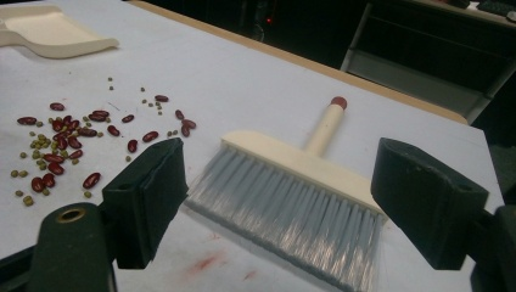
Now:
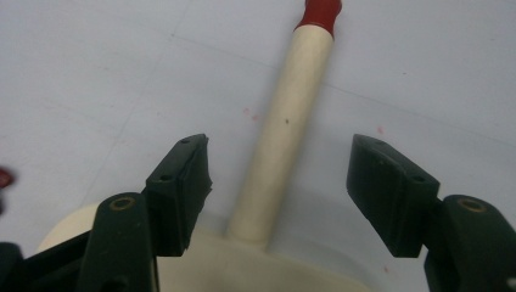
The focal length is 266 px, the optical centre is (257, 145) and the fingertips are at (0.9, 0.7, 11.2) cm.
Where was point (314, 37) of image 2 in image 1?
[337, 109]
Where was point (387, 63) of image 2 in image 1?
[370, 130]
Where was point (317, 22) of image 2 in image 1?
[338, 104]
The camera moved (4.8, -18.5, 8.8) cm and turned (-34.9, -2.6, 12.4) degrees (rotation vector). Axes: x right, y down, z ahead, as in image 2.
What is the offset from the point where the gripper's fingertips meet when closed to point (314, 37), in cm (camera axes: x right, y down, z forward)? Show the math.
Same point in image 1: (337, 109)
Lens distortion: small
Without the rotation = (337, 109) rotated by (34.9, 2.6, -12.4) degrees = (348, -130)
Disparity in y = -130 - 37 = -167 px
Pixels from centre = -130 - 145 = -275 px
Depth = (focal length * move down - pixels from centre * move ahead) / disparity = (266 * (-18.5) - (-275) * 8.8) / (-167) = (-4921 - (-2420)) / (-167) = -2501 / (-167) = 15.0 cm
Right of the camera = (x - centre x) * depth / focal length = (314 - 257) * 15.0 / 266 = 3.2 cm
Down from the camera = (y - centre y) * depth / focal length = (37 - 145) * 15.0 / 266 = -6.1 cm
Offset = (right, down, depth) - fingertips = (3.2, -6.1, 15.0) - (0.9, 0.7, 11.2) = (2.3, -6.8, 3.8) cm
Between the fingers? no
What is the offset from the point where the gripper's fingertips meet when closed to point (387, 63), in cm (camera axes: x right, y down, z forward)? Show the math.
Same point in image 1: (370, 130)
Lens distortion: small
Without the rotation = (370, 130) rotated by (34.9, 2.6, -12.4) degrees = (393, -105)
Disparity in y = -105 - 63 = -168 px
Pixels from centre = -105 - 145 = -250 px
Depth = (focal length * move down - pixels from centre * move ahead) / disparity = (266 * (-18.5) - (-250) * 8.8) / (-168) = (-4921 - (-2200)) / (-168) = -2721 / (-168) = 16.2 cm
Right of the camera = (x - centre x) * depth / focal length = (387 - 257) * 16.2 / 266 = 7.9 cm
Down from the camera = (y - centre y) * depth / focal length = (63 - 145) * 16.2 / 266 = -5.0 cm
Offset = (right, down, depth) - fingertips = (7.9, -5.0, 16.2) - (0.9, 0.7, 11.2) = (7.0, -5.7, 5.0) cm
Between the fingers? no
